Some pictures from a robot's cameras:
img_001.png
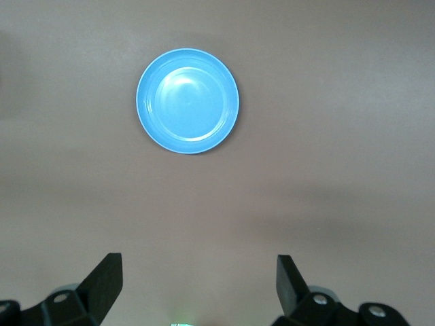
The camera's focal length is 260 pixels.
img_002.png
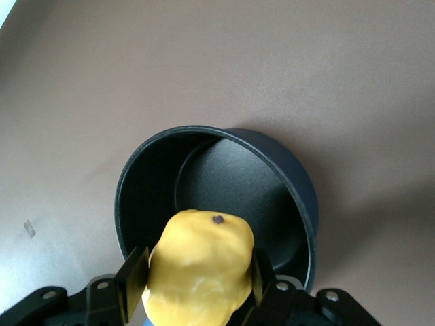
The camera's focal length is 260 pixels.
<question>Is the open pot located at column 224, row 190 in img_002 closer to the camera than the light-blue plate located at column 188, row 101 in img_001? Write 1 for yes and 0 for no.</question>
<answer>1</answer>
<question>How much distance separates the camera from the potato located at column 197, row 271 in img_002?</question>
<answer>13.6 centimetres</answer>
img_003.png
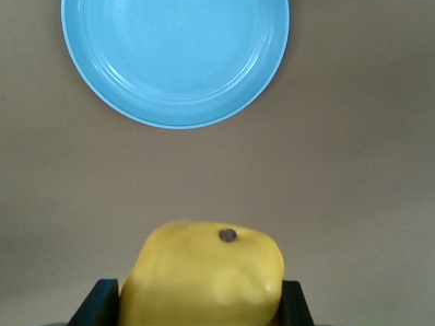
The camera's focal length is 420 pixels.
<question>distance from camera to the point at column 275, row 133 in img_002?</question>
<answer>24.1 centimetres</answer>
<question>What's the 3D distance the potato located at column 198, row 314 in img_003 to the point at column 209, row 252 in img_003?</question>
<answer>2.0 centimetres</answer>
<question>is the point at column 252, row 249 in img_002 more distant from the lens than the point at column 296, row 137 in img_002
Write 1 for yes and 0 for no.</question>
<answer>0</answer>
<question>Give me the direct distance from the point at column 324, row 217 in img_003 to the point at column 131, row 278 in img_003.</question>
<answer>39.0 centimetres</answer>
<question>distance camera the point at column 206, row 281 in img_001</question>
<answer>60.4 centimetres</answer>
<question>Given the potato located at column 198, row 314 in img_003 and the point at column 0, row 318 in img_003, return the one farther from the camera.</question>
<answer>the point at column 0, row 318 in img_003</answer>
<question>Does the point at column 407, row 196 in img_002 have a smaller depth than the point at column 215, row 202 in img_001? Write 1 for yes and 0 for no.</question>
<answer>1</answer>
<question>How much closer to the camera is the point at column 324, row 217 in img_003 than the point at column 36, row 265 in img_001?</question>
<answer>9.7 centimetres</answer>
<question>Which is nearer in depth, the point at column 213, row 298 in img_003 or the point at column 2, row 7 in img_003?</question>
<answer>the point at column 213, row 298 in img_003</answer>
